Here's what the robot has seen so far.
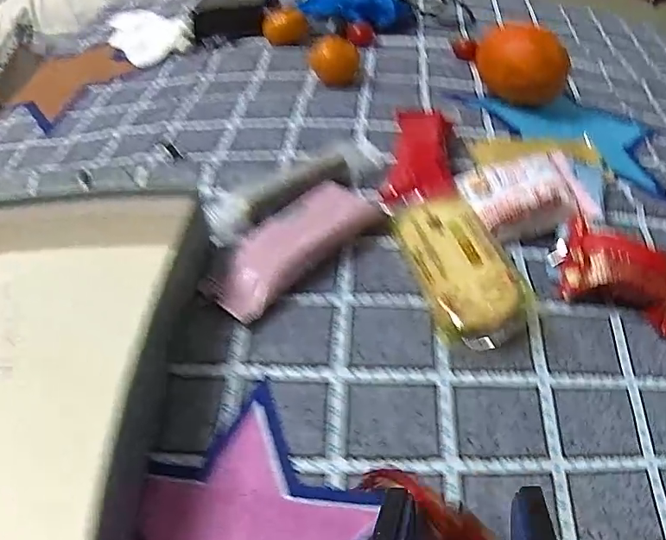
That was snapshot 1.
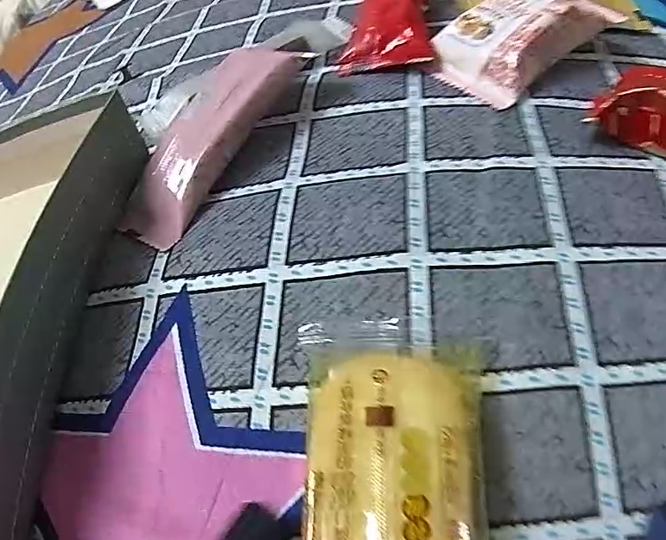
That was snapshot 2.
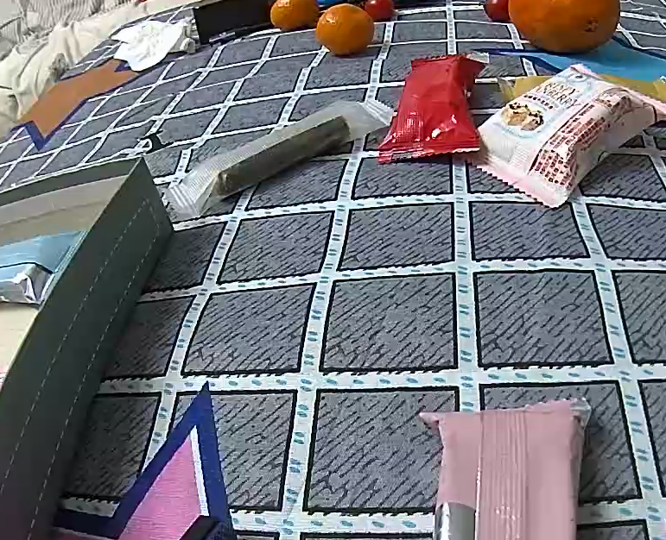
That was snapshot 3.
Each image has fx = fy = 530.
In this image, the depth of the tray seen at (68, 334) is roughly 14.0 centimetres.
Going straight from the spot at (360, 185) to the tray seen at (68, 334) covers 11.6 centimetres.
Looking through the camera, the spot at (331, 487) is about 11.5 centimetres away.
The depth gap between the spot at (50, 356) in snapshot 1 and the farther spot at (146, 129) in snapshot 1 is 13.1 centimetres.
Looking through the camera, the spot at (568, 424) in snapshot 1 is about 18.7 centimetres away.
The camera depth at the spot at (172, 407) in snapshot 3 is 14.1 centimetres.
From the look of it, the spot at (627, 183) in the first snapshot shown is 30.2 centimetres from the camera.
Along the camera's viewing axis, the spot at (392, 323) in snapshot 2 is 13.9 centimetres out.
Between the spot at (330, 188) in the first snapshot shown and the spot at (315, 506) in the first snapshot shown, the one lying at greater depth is the spot at (330, 188) in the first snapshot shown.
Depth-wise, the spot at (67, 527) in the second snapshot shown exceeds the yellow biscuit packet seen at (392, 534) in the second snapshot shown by 3.1 centimetres.
